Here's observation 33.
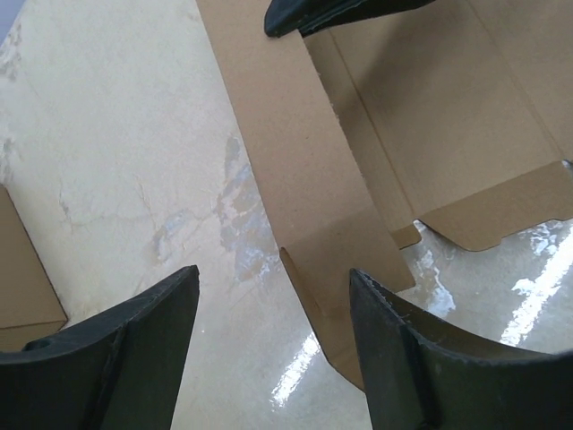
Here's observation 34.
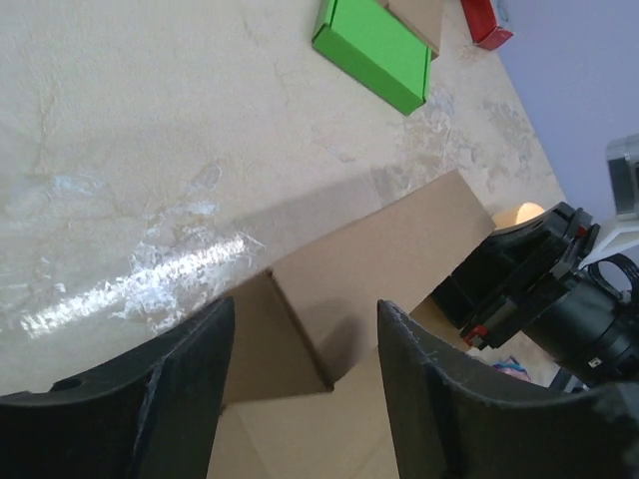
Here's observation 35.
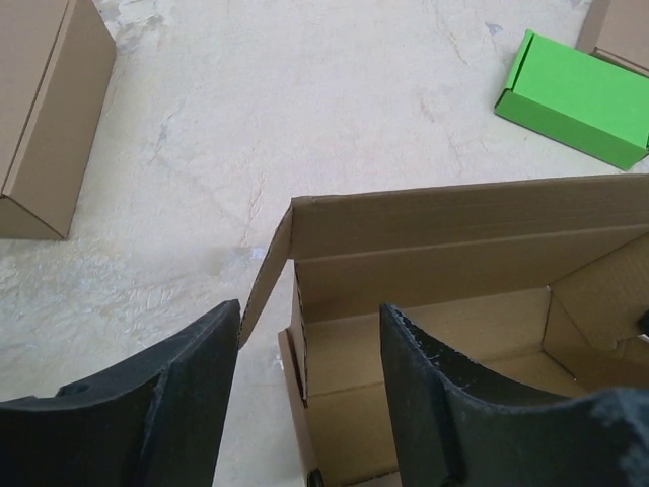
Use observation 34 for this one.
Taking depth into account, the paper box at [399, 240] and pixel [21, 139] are 0.21 meters apart.
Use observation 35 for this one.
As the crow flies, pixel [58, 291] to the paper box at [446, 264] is 0.25 meters.
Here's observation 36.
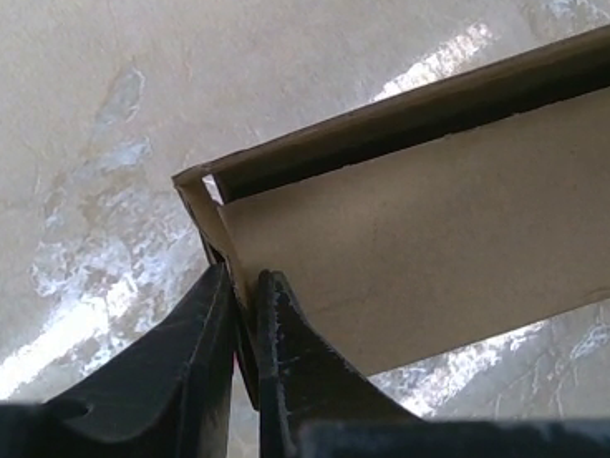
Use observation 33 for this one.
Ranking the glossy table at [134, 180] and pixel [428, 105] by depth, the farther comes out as the glossy table at [134, 180].
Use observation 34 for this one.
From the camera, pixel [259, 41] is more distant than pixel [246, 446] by 0.09 meters.
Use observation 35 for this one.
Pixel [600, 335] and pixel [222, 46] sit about 0.37 meters from each other.
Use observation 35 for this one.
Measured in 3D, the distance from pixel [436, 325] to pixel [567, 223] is 0.10 meters.
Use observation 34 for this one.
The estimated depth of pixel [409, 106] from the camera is 0.40 meters.
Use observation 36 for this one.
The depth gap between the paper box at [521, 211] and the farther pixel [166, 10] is 0.09 meters.
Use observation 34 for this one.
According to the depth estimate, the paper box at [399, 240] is 0.19 meters from the camera.
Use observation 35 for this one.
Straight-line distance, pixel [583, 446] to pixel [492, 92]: 0.38 meters.
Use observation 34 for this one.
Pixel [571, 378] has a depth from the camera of 0.44 meters.
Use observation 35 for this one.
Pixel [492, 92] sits 0.36 meters from the camera.
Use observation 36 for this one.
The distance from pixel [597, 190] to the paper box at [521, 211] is 0.02 meters.
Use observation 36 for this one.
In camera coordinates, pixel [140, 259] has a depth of 0.24 meters.
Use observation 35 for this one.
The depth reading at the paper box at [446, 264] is 0.18 meters.
